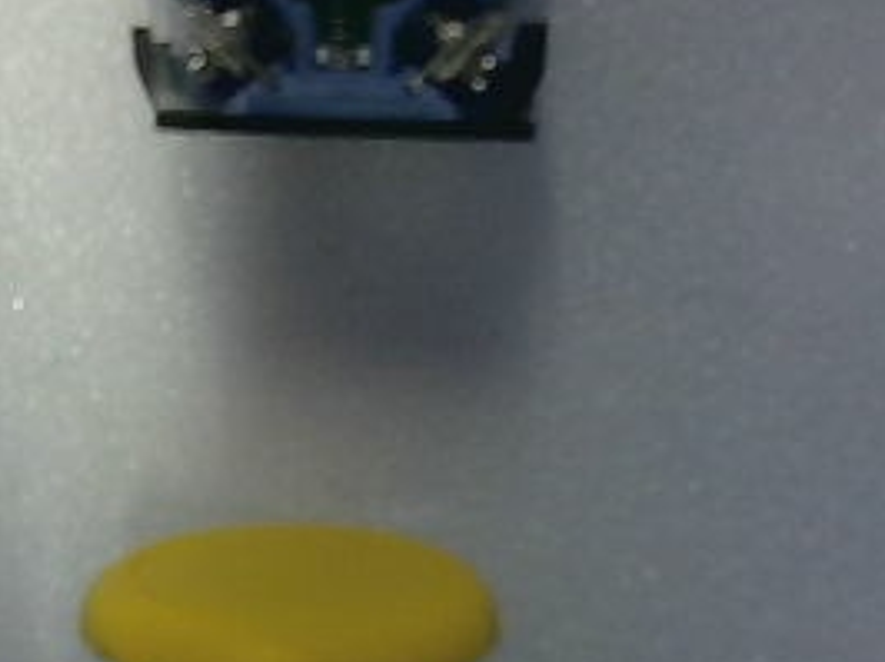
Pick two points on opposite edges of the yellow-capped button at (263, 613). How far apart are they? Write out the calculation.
Actual size ≈ 4.1 cm
Edge pixels: (84, 613), (494, 613)
Apparent size = 494 - 84 = 410 px
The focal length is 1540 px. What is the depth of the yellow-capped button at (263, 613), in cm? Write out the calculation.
Distance = focal length × actual size / apparent size = 1540 × 4.1 / 410 = 15.4 cm
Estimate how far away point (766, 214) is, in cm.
17.0
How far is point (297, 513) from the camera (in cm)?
17.5
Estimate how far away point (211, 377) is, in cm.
17.3
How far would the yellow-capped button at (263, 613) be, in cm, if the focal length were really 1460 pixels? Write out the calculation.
Distance = focal length × actual size / apparent size = 1460 × 4.1 / 410 = 14.6 cm
